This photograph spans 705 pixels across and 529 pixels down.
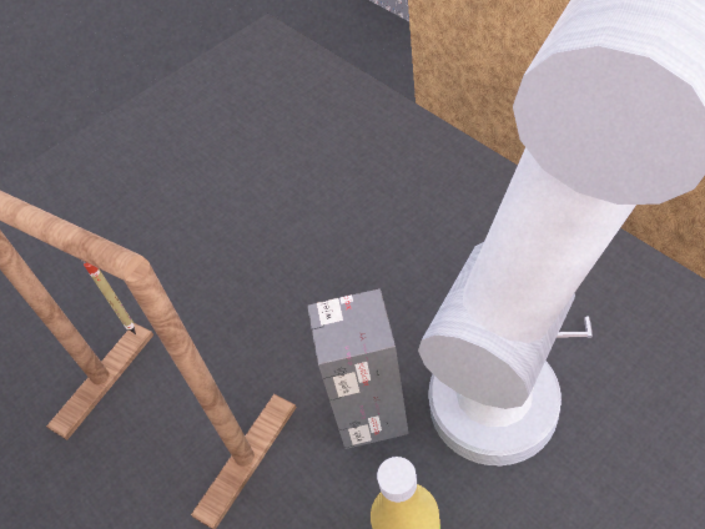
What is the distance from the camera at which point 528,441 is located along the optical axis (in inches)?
31.88

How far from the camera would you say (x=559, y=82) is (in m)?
0.402

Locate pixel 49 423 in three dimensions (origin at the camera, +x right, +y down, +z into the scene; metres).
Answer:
(-0.358, 0.188, 0.919)

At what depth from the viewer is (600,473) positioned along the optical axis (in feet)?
2.675

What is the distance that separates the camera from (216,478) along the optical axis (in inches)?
33.60

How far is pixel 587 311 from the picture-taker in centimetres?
93.4

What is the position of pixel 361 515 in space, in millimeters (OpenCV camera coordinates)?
(9, 266, 821)

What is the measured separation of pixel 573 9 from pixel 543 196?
129mm

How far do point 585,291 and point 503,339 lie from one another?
32.6 cm

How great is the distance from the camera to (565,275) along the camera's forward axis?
56.9 cm

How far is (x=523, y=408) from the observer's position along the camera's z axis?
31.82 inches

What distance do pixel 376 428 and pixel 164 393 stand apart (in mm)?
273

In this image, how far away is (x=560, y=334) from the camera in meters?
0.912

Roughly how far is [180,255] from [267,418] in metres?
0.295

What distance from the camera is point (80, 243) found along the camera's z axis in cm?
58.9

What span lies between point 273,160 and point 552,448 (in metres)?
0.582

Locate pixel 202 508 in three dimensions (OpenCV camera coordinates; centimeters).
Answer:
(-16.0, 26.1, 83.5)
